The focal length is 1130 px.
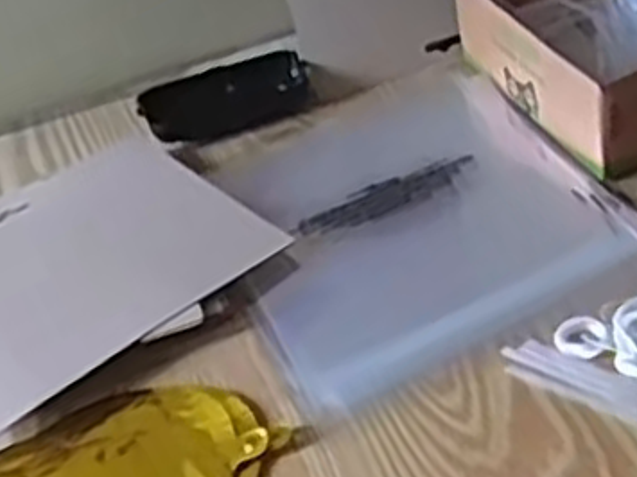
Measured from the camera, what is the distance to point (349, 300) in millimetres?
648

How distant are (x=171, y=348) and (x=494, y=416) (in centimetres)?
18.2

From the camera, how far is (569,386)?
55.8 centimetres

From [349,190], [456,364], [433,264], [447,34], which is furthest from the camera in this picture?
[447,34]

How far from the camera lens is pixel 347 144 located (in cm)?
76.3

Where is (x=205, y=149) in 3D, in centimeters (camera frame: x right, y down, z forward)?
(-7.4, -6.0, 78.6)

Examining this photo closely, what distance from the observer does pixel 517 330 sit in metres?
0.598

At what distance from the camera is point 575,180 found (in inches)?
26.54

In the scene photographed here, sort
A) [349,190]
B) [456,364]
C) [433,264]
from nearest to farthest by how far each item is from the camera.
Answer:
[456,364] → [433,264] → [349,190]

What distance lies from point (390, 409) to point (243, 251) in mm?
148

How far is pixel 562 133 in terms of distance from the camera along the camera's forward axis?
0.703 m

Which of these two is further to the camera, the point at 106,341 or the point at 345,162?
the point at 345,162

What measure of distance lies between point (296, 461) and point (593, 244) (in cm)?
20.5

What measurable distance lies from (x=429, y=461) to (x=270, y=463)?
0.250 ft

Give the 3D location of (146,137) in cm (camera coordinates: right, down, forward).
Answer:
(-11.2, -6.9, 79.2)

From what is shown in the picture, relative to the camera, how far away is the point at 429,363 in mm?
595

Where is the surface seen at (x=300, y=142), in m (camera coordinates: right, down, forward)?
(-0.011, -0.065, 0.775)

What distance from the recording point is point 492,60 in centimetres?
74.9

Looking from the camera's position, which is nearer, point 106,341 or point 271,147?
point 106,341

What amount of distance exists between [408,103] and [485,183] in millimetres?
119

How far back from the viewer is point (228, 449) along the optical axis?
0.569 meters

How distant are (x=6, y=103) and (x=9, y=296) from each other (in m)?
0.311

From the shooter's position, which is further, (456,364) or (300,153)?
(300,153)
